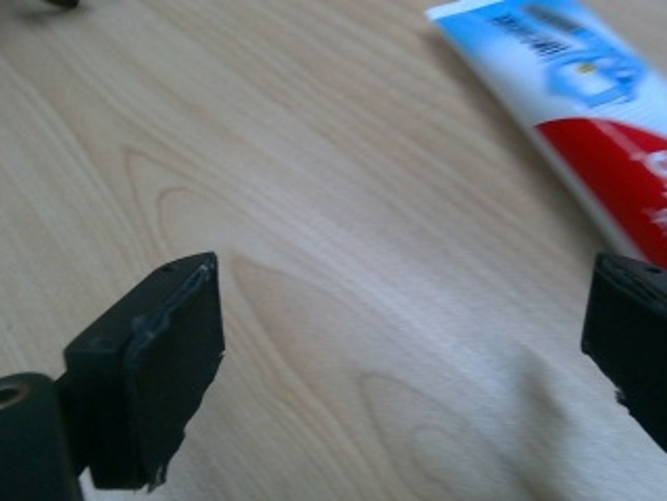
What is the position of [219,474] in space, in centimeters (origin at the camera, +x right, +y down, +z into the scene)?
(-3.0, 5.9, 12.1)

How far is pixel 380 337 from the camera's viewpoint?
13.2cm

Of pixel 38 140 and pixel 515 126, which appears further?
pixel 38 140

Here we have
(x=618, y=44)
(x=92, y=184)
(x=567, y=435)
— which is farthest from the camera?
(x=92, y=184)

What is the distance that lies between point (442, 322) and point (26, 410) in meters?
0.10

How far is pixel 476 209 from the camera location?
0.15 m

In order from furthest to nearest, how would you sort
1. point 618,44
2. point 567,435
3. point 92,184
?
point 92,184, point 618,44, point 567,435

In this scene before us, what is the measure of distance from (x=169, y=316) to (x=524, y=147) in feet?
0.44

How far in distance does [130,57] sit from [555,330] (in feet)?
0.69

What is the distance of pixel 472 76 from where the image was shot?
0.18 m

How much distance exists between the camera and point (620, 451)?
108 mm

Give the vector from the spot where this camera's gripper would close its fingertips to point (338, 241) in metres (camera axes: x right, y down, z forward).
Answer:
(-0.015, -0.009, 0.038)

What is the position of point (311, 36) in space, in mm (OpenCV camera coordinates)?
(-9, -95, 201)

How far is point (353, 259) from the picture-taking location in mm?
145

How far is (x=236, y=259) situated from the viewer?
152 millimetres

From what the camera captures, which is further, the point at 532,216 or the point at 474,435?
the point at 532,216

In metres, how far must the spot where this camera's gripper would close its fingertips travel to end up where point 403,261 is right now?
0.03

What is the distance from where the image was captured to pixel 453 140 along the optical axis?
0.530 feet

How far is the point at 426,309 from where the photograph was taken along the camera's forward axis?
0.13 metres

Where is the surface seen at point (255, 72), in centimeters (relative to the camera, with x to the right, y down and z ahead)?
(-3.3, -7.6, 19.6)

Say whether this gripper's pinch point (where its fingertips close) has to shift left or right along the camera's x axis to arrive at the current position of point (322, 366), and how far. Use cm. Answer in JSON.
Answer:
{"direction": "left", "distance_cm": 2.0}

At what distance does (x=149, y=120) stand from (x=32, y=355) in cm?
9.9

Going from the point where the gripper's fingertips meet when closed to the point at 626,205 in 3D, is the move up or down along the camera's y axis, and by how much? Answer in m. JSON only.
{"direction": "up", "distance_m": 0.018}

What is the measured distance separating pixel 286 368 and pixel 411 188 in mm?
72

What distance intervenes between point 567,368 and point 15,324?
0.17 meters

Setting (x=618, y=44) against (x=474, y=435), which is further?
(x=618, y=44)

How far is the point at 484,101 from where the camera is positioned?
16.8cm
